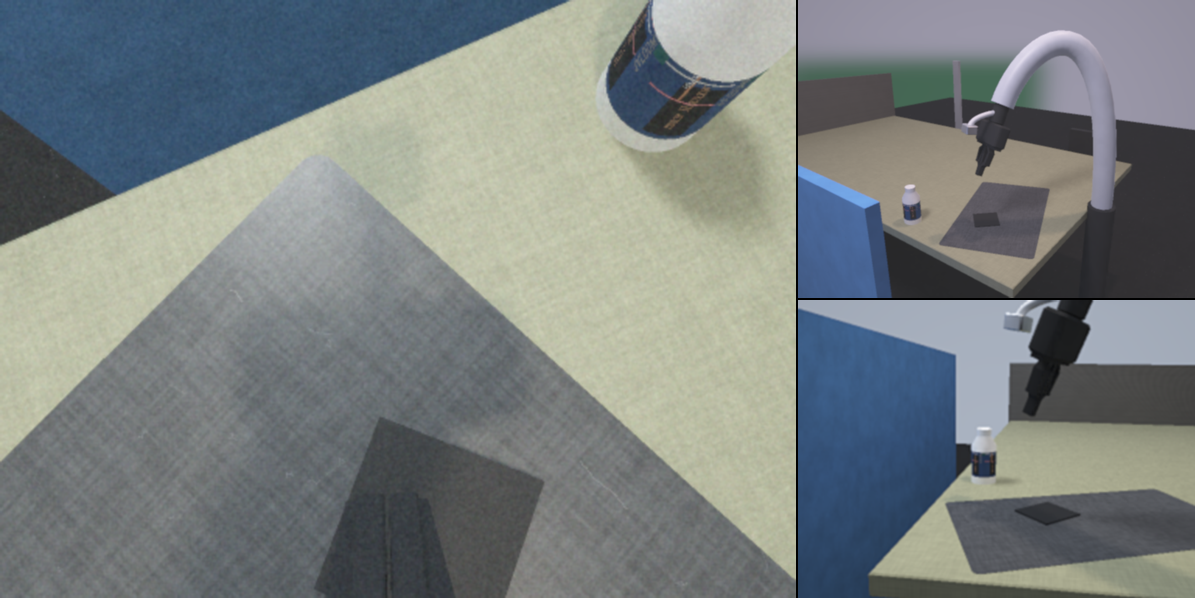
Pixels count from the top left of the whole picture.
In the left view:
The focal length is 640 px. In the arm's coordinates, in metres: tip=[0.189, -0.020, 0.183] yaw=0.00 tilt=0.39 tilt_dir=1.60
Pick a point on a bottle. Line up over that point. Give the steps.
Bottle: at (689, 66)
Spot straight below the gripper: (391, 459)
Gap right in the picture ≈ 0.115 m
Gap up in the picture ≈ 0.144 m
Picture right, in the arm's axes = (cos(yaw), sin(yaw)) = (cos(0.00), sin(0.00)) = (1.000, 0.000)
Picture up, in the arm's axes = (-sin(yaw), cos(yaw)) = (0.000, 1.000)
Move = gap right × picture right + gap up × picture up = 0.115 × (1.000, 0.000) + 0.144 × (0.000, 1.000) = (0.115, 0.144) m
Goal = tip + move = (0.189, -0.020) + (0.115, 0.144) = (0.304, 0.124) m
Distance to move = √(0.115² + 0.144²) = 0.184 m
Already lined up (within 0.02 m)? 0.184 ≥ 0.02, so no
